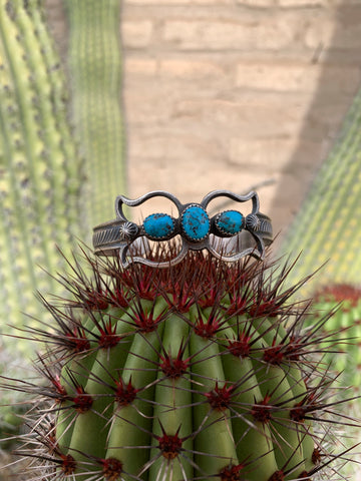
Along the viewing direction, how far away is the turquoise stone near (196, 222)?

26.2 centimetres

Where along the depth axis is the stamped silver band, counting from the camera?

26.1 centimetres

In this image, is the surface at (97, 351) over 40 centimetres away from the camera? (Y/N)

N

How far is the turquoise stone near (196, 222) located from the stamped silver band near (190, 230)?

0.4 centimetres

